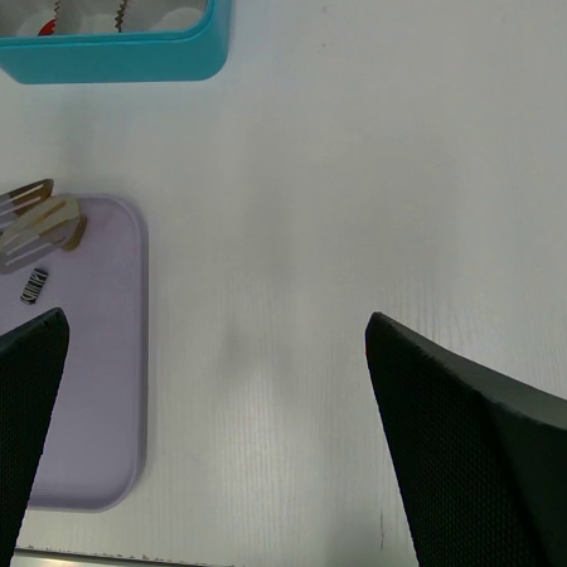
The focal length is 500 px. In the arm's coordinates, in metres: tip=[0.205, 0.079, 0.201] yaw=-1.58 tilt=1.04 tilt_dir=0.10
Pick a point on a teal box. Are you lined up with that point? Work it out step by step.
Teal box: pixel (192, 53)
Spot straight below the gripper: (272, 333)
Error right in the image ≈ -0.049 m
Error up in the image ≈ 0.188 m
Image right, in the arm's axes = (cos(yaw), sin(yaw)) = (cos(-1.58), sin(-1.58)) = (-0.009, -1.000)
Image up, in the arm's axes = (-sin(yaw), cos(yaw)) = (1.000, -0.009)
Move = error right * image right + error up * image up = -0.049 * (-0.009, -1.000) + 0.188 * (1.000, -0.009) = (0.188, 0.047) m
New position = tip + move = (0.205, 0.079) + (0.188, 0.047) = (0.393, 0.126) m
Distance to move = sqrt(0.188^2 + 0.047^2) = 0.194 m
Lined up (within 0.02 m)? 0.194 >= 0.02, so no
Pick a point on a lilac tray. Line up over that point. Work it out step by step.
Lilac tray: pixel (91, 463)
Spot straight below the gripper: (272, 333)
Error right in the image ≈ -0.126 m
Error up in the image ≈ -0.090 m
Image right, in the arm's axes = (cos(yaw), sin(yaw)) = (cos(-1.58), sin(-1.58)) = (-0.009, -1.000)
Image up, in the arm's axes = (-sin(yaw), cos(yaw)) = (1.000, -0.009)
Move = error right * image right + error up * image up = -0.126 * (-0.009, -1.000) + (-0.090) * (1.000, -0.009) = (-0.089, 0.127) m
New position = tip + move = (0.205, 0.079) + (-0.089, 0.127) = (0.116, 0.206) m
Distance to move = sqrt((-0.089)^2 + 0.127^2) = 0.155 m
Already lined up (within 0.02 m)? 0.155 >= 0.02, so no
